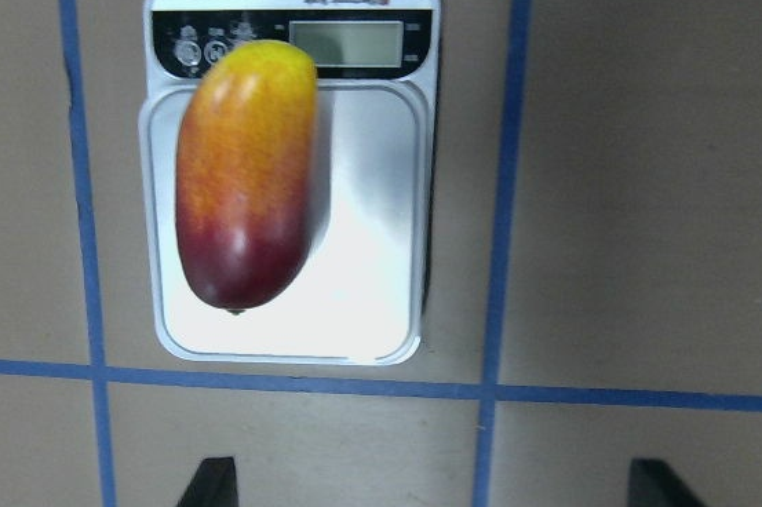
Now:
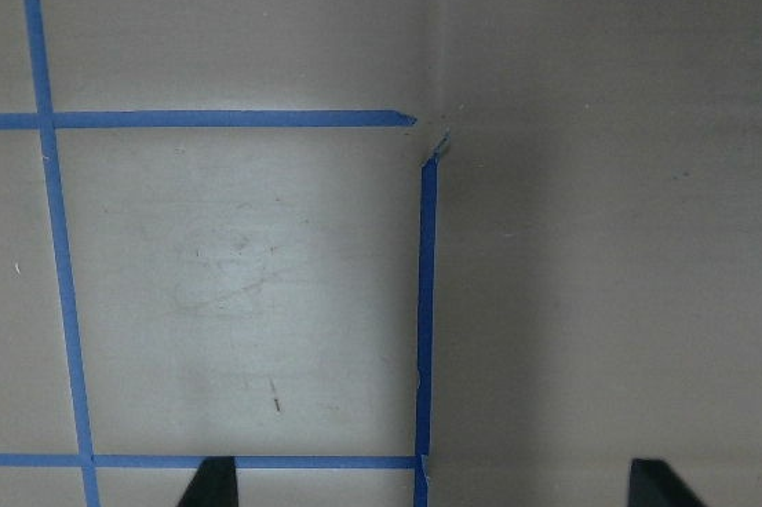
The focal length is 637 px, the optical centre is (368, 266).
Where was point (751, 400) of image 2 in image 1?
out of view
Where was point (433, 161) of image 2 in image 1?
out of view
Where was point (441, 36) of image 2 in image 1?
out of view
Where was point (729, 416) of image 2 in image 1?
out of view
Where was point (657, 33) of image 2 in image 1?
out of view
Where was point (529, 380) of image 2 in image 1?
out of view
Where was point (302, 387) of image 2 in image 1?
out of view
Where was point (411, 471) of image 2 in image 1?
out of view
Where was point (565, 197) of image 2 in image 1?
out of view
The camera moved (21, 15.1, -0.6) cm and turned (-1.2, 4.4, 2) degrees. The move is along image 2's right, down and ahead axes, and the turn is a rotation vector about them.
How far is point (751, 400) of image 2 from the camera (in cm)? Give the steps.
In image 1: out of view, so can't triangulate
Depth by eye ≈ 43.1 cm
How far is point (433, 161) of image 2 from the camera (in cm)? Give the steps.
In image 1: out of view, so can't triangulate
Depth by eye ≈ 39.5 cm
